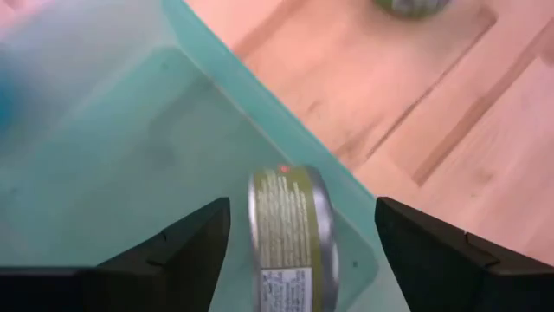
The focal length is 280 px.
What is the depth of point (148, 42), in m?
0.208
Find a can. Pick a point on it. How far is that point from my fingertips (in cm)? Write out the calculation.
Where the fingertips would meet: at (305, 207), depth ≈ 11.0 cm
Can: at (290, 234), depth ≈ 11.6 cm
Forward = object depth - fingertip depth = 11.6 - 11.0 = 0.6 cm
Right of the fingertips ≈ -0.6 cm
Down from the fingertips ≈ 1.2 cm
Straight-line distance = sqrt(forward^2 + right^2 + down^2) = sqrt(0.6^2 + (-0.6)^2 + 1.2^2) = 1.5 cm
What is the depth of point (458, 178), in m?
0.213
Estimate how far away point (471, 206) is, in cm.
21.1
